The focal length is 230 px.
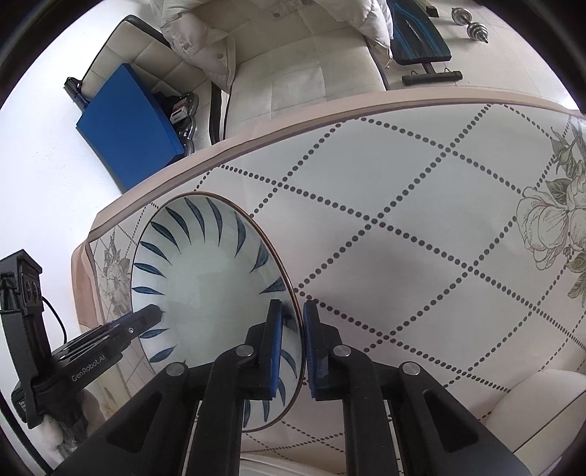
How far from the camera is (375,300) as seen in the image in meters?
0.12

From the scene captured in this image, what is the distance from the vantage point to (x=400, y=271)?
4.33 inches

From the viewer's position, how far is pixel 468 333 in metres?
0.09

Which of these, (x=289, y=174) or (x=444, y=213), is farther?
(x=289, y=174)

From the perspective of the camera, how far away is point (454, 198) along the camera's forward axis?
95 millimetres

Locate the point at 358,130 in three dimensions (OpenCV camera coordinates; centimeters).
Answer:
(3.9, -6.8, 11.4)

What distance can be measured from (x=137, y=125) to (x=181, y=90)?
21.0cm

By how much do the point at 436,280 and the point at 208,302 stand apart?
152 millimetres

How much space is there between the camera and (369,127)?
0.364 ft

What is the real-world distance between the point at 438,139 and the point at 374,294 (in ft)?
0.31

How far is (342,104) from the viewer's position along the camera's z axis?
4.96 inches

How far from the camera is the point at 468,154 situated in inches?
3.47

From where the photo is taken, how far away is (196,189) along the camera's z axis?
0.552 feet

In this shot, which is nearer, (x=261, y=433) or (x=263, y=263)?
(x=263, y=263)

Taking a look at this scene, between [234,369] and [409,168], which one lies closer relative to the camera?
[234,369]

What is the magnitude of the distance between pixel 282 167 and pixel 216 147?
0.08 m

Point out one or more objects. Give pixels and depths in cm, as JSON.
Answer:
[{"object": "white bowl", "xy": [214, 293], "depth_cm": 15.6}]

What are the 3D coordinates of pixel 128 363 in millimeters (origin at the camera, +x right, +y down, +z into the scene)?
(-274, 193, 272)
